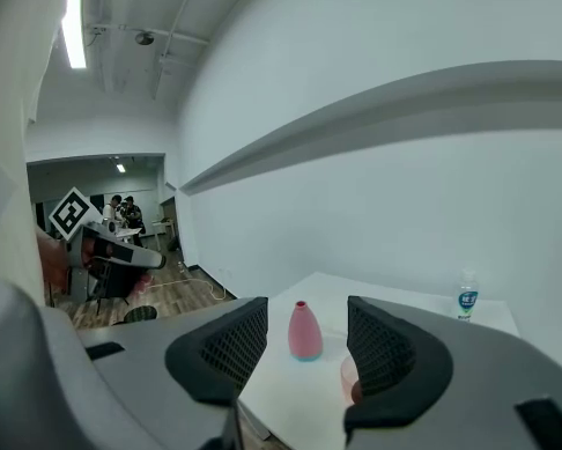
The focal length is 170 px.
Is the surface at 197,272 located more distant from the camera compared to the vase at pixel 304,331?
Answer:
Yes.
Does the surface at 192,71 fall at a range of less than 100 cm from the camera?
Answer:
No.
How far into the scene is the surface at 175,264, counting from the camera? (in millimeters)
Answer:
Its depth is about 3584 mm.
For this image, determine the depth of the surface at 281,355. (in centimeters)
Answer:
Depth: 40.6 cm.
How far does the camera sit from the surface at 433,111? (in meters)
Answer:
Around 0.401 m.
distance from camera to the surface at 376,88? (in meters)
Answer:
Estimated at 0.424 m.
